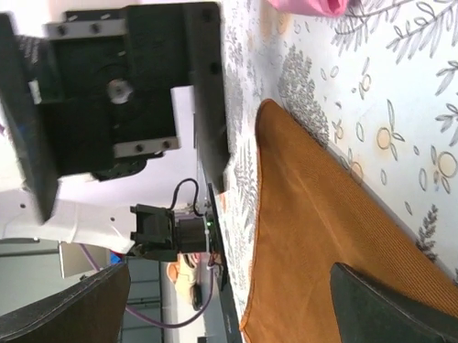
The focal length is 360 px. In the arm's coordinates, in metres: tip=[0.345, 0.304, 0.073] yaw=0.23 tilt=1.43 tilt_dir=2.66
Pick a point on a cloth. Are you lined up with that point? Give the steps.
Cloth: pixel (310, 215)
Going straight down, the gripper lands at: (357, 262)
Error right in the picture ≈ -0.047 m
Error up in the picture ≈ 0.014 m
Picture right, in the arm's axes = (cos(yaw), sin(yaw)) = (cos(0.23), sin(0.23)) = (0.974, 0.228)
Picture up, in the arm's axes = (-sin(yaw), cos(yaw)) = (-0.228, 0.974)
Move = error right * picture right + error up * picture up = -0.047 * (0.974, 0.228) + 0.014 * (-0.228, 0.974) = (-0.049, 0.003) m
Target = tip + move = (0.345, 0.304) + (-0.049, 0.003) = (0.296, 0.307) m
Distance to move = sqrt((-0.049)^2 + 0.003^2) = 0.049 m
Lined up (within 0.02 m)? 0.049 >= 0.02, so no
